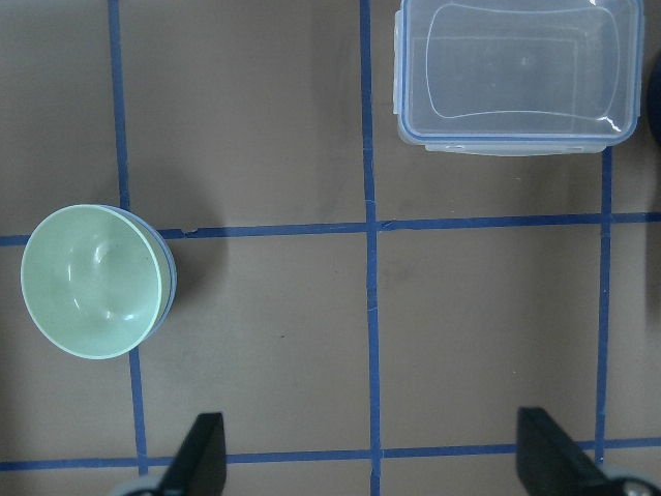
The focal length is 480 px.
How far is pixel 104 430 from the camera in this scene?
1.660 ft

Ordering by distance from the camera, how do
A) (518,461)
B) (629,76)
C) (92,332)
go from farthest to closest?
(92,332)
(629,76)
(518,461)

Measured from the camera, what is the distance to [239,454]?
0.508 meters

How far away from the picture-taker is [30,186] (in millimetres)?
482

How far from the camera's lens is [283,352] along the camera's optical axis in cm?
49.7

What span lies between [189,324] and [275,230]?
0.432 ft

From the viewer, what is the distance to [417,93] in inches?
15.58

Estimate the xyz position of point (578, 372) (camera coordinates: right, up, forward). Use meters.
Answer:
(0.257, -0.129, 0.496)

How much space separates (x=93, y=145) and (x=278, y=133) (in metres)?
0.184

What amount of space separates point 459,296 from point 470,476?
195mm

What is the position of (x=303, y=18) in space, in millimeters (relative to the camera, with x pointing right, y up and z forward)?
(-26, 222, 465)

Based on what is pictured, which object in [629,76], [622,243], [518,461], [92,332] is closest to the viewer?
[518,461]

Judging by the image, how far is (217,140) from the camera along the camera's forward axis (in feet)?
1.562

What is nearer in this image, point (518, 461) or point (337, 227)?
point (518, 461)

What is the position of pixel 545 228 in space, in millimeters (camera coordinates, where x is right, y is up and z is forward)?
(217, 20, 484)

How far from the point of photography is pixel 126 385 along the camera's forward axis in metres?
0.502

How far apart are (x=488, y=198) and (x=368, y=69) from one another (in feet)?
0.570

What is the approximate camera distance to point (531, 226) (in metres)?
0.484

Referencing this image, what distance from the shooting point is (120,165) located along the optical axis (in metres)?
0.479

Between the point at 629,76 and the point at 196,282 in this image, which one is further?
the point at 196,282

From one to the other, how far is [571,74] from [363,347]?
0.313 m

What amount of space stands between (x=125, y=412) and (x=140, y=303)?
0.123 meters
